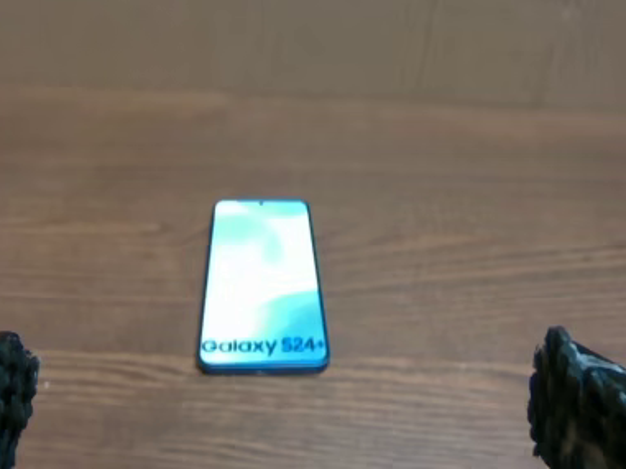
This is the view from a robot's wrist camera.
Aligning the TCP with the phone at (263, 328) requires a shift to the left.
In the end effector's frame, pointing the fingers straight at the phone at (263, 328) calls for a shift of 0.6 inches left and 5.8 inches down.
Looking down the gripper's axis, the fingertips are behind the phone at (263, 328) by 6.7 inches.
